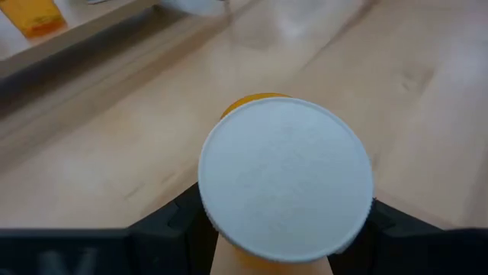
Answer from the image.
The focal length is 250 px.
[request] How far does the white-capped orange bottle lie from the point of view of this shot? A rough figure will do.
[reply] I'd estimate 59 millimetres.
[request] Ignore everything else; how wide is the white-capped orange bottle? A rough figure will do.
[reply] 43 millimetres, roughly.
